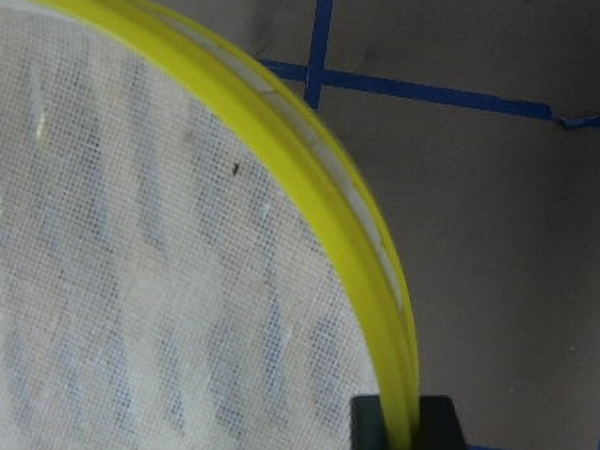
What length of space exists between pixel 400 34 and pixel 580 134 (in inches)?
5.15

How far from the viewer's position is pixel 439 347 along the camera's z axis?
0.455 meters

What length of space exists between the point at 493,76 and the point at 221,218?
0.283 metres

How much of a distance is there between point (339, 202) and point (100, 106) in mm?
86

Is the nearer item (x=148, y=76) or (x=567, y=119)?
(x=148, y=76)

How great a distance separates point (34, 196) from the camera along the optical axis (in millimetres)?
211

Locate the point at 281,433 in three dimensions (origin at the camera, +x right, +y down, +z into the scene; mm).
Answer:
(-5, 58, 192)

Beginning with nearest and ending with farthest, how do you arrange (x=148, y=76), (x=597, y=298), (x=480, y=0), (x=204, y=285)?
1. (x=148, y=76)
2. (x=204, y=285)
3. (x=480, y=0)
4. (x=597, y=298)

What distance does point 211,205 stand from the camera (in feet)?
0.606

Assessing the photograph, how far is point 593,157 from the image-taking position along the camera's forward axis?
0.417 meters

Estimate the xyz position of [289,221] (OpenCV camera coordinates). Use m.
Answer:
(-0.003, -0.001, 0.175)

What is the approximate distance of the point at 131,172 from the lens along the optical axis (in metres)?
0.194

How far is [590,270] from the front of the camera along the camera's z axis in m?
0.433

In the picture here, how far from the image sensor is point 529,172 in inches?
16.64

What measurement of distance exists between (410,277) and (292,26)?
0.179 metres

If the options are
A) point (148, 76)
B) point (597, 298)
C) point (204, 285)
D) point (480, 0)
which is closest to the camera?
point (148, 76)

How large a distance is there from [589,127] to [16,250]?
340 mm

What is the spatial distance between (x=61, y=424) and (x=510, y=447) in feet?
1.127

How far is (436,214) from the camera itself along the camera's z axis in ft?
1.426

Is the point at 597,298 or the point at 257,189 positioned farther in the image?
the point at 597,298

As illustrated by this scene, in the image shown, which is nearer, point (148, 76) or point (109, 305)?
point (148, 76)

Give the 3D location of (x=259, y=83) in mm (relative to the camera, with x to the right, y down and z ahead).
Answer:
(-8, -30, 141)

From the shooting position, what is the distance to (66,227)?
0.688 ft
